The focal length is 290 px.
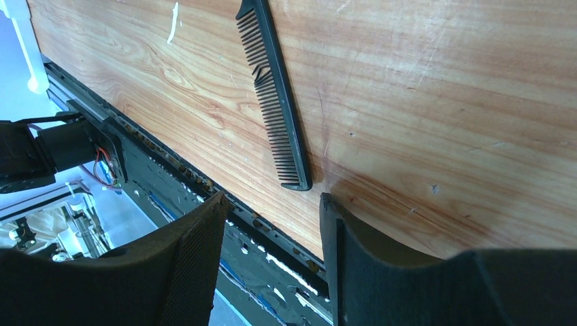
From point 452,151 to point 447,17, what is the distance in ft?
0.140

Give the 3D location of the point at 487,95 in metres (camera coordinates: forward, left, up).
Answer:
(0.087, -0.060, 0.020)

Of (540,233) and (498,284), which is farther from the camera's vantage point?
(540,233)

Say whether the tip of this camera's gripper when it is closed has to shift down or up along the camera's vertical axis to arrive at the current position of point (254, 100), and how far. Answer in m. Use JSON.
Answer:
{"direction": "up", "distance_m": 0.053}

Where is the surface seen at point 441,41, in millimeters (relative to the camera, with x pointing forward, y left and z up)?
(90, -48, 37)

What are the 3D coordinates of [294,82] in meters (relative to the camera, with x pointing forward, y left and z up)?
(0.137, -0.004, 0.037)

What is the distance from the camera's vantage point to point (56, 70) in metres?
0.503

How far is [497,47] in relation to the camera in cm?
8.1

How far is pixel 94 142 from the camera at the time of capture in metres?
0.418

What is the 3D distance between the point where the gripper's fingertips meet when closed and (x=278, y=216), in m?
0.042

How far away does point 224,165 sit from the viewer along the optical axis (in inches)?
8.35

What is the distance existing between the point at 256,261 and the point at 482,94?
198mm

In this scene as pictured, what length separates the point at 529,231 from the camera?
92 mm

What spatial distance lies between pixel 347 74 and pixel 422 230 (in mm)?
70

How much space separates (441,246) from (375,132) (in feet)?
0.172

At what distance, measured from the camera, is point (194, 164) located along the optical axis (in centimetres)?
24.8

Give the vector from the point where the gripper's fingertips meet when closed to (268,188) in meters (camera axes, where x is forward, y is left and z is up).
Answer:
(0.035, 0.005, 0.003)

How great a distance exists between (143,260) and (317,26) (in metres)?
0.103

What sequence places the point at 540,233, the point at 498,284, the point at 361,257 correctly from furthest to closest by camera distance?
the point at 540,233
the point at 361,257
the point at 498,284

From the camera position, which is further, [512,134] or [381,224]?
[381,224]

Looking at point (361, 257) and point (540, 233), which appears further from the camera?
point (540, 233)

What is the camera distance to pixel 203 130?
8.44 inches

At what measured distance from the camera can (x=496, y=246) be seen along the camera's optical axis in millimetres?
101

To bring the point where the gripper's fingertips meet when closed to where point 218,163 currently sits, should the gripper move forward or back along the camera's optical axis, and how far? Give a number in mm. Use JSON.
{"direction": "forward", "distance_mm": 68}

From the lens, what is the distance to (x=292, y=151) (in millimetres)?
152

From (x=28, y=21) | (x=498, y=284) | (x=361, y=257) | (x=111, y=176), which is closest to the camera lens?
(x=498, y=284)

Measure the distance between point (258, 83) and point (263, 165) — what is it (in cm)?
5.0
